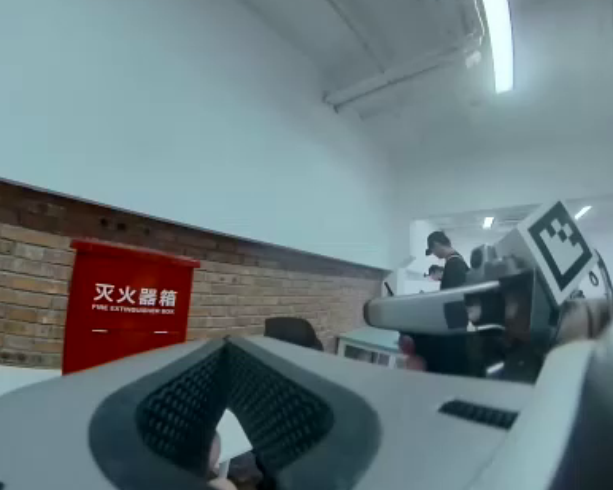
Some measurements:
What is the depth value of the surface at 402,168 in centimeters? Estimated at 326 centimetres.
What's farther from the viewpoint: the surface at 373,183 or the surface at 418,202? Probably the surface at 418,202.
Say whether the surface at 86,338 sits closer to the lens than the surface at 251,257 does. yes
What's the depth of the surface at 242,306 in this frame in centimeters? I'd estimate 133 centimetres.
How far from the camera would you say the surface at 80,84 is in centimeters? Around 50 centimetres.
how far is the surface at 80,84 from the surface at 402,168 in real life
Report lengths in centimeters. roughly 349 centimetres
